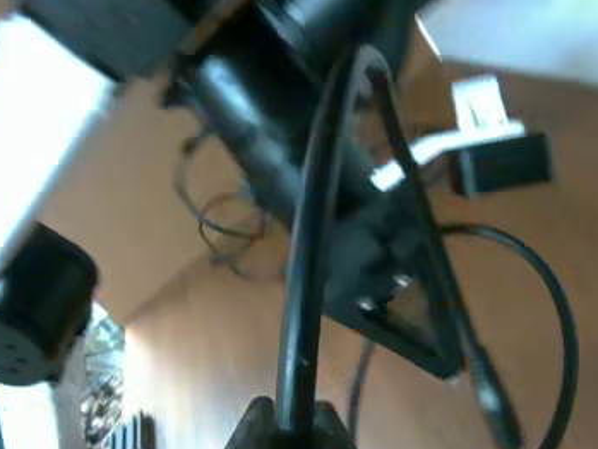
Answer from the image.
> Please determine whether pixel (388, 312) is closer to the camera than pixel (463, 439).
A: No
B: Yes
B
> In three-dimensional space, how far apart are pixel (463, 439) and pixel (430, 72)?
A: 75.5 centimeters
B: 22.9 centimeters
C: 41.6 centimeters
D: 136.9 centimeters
A
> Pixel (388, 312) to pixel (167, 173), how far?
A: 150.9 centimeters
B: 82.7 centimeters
B
